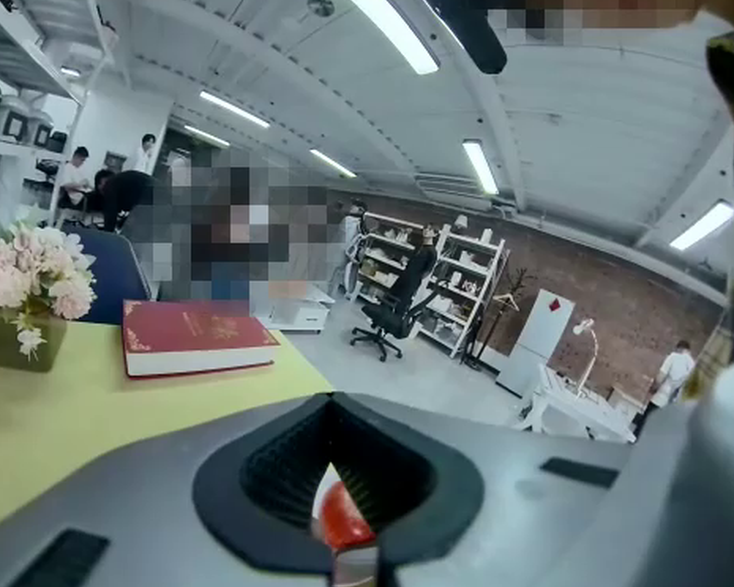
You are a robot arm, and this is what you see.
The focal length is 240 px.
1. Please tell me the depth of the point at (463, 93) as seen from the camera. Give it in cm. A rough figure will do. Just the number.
191
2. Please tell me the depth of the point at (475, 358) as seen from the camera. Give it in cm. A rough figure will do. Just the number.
377
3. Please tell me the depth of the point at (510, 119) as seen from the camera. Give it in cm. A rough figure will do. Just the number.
198
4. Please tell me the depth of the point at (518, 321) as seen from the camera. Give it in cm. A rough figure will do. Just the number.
363
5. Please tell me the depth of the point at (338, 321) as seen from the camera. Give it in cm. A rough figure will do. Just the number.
326
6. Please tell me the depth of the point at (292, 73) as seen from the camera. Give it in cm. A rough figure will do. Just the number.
205
